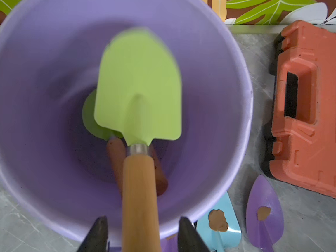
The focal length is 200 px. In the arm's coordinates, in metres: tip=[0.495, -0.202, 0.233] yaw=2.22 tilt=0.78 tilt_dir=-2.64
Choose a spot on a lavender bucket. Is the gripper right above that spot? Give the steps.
Lavender bucket: pixel (8, 128)
Where the gripper would land: (141, 230)
Gap right in the picture: about -0.092 m
Gap up in the picture: about 0.057 m
Picture right, in the arm's axes = (cos(yaw), sin(yaw)) = (cos(2.22), sin(2.22)) = (-0.605, 0.797)
Picture up, in the arm's axes = (-sin(yaw), cos(yaw)) = (-0.797, -0.605)
Move = gap right * picture right + gap up * picture up = -0.092 * (-0.605, 0.797) + 0.057 * (-0.797, -0.605) = (0.010, -0.108) m
New position = tip + move = (0.495, -0.202) + (0.010, -0.108) = (0.505, -0.310) m
Length of the move = sqrt(0.010^2 + (-0.108)^2) = 0.108 m
Lined up (within 0.02 m)? 0.108 >= 0.02, so no
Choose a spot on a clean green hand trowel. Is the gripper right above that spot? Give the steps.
Clean green hand trowel: pixel (138, 91)
Where the gripper would land: (141, 230)
Gap right in the picture: about 0.004 m
Gap up in the picture: about 0.088 m
Picture right, in the arm's axes = (cos(yaw), sin(yaw)) = (cos(2.22), sin(2.22)) = (-0.605, 0.797)
Picture up, in the arm's axes = (-sin(yaw), cos(yaw)) = (-0.797, -0.605)
Move = gap right * picture right + gap up * picture up = 0.004 * (-0.605, 0.797) + 0.088 * (-0.797, -0.605) = (-0.073, -0.050) m
New position = tip + move = (0.495, -0.202) + (-0.073, -0.050) = (0.422, -0.252) m
Length of the move = sqrt((-0.073)^2 + (-0.050)^2) = 0.088 m
Lined up (within 0.02 m)? 0.088 >= 0.02, so no
